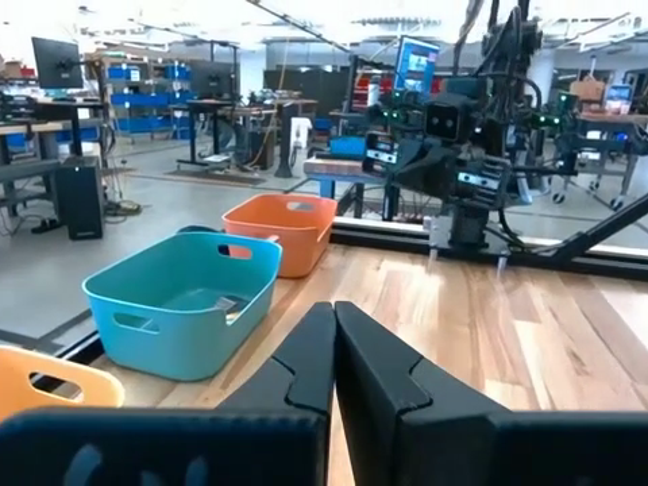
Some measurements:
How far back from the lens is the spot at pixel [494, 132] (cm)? 61.3
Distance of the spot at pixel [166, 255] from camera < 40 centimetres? nope
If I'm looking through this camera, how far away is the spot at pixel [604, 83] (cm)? 492.1
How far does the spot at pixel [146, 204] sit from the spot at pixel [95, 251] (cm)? 130.3
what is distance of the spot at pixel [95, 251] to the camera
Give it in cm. 305.2
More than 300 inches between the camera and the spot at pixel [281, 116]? nope
